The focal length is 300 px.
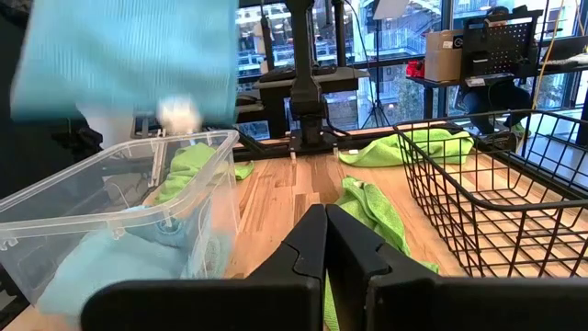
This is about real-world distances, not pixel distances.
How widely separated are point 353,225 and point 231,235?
0.36 m

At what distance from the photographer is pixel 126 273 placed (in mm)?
238

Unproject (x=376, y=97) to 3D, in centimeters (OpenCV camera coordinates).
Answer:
(93.1, -81.9, 360.9)

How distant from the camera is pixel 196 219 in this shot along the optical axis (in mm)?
267

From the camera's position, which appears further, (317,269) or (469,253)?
(469,253)

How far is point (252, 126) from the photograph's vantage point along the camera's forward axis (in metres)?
1.26

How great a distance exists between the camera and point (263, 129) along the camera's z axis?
1261 mm

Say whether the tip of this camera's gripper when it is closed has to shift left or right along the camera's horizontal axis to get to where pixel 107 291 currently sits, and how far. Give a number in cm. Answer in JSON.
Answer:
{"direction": "left", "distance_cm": 3.3}

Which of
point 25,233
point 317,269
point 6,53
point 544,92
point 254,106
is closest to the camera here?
point 317,269

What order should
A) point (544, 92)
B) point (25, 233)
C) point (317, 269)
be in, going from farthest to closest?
point (544, 92) > point (25, 233) > point (317, 269)

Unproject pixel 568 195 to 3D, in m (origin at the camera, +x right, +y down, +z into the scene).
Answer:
(0.409, 0.046, 0.448)

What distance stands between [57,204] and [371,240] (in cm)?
36.9

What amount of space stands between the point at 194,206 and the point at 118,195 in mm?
205

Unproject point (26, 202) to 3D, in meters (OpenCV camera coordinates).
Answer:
(-0.269, 0.037, 0.288)

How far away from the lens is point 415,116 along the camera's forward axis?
12.014 ft

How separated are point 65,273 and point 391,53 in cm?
382.4

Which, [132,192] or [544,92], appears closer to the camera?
[132,192]

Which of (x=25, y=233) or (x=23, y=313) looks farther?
(x=23, y=313)

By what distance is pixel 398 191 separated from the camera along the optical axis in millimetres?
522

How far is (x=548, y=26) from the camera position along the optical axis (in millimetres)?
2163

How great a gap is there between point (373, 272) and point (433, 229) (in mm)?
392

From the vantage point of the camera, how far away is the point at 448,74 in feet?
7.39

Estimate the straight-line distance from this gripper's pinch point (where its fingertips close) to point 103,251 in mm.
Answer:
209

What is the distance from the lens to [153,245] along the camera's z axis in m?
0.23

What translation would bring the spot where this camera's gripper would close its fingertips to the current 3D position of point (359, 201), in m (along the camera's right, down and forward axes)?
(0.075, 0.033, 0.315)

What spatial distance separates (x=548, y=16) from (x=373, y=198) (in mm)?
2552

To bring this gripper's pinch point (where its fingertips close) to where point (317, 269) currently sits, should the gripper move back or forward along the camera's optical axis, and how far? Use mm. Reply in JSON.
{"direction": "back", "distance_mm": 48}
